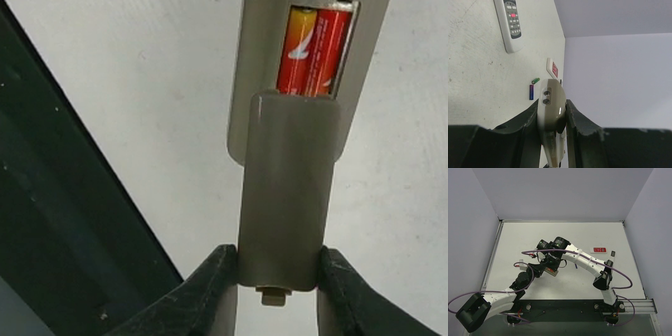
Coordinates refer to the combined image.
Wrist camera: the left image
> How far off is the remote control located at (256, 79) from whoever took this picture? Round it. Say it as you would aloud.
eighteen centimetres
> What's the 3D distance the remote control located at (256, 79) to the tan-grey battery cover located at (286, 187)? Round it. Say it as you would aloud.
six centimetres
> With the gripper opened to 1 centimetre, will the tan-grey battery cover located at (286, 187) fit between the fingers? (Y/N)
N
> From the image, estimate how long the tan-grey battery cover located at (286, 187) really is. Round it. Say it as you would aloud.
five centimetres
